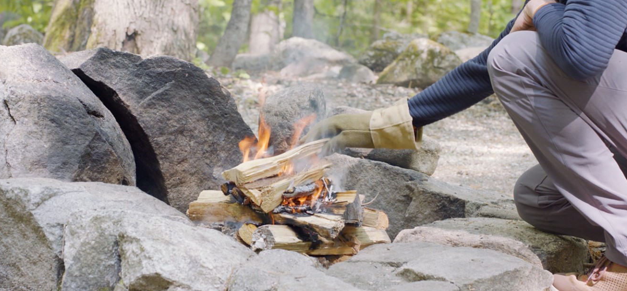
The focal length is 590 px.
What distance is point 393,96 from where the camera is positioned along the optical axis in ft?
27.4

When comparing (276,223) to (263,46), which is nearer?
(276,223)

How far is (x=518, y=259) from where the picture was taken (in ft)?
7.55

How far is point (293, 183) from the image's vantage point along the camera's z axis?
2713 millimetres

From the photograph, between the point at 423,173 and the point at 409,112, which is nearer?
the point at 409,112

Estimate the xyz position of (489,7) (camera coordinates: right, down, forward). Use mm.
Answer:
(5432, -4274, 18457)

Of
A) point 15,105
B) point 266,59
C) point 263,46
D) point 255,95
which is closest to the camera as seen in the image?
point 15,105

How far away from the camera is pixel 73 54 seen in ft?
10.6

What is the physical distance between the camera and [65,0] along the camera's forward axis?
6.05 metres

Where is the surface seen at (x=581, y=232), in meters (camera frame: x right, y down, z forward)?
(1.18, 0.38, 2.64)

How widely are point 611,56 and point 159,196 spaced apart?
94.0 inches

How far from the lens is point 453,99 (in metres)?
2.74

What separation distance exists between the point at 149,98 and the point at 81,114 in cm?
46

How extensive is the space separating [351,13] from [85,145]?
16.3 metres

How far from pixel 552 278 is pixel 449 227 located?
582 mm

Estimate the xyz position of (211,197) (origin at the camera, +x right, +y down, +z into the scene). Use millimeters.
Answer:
(-495, 252, 2893)

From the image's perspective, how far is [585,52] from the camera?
200 centimetres

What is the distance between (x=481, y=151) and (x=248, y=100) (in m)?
2.71

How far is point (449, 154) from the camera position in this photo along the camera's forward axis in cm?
631

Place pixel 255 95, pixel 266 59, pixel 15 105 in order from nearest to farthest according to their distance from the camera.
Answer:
pixel 15 105 < pixel 255 95 < pixel 266 59

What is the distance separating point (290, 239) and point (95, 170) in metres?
1.01

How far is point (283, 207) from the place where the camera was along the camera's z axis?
272 centimetres

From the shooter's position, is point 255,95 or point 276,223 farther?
point 255,95
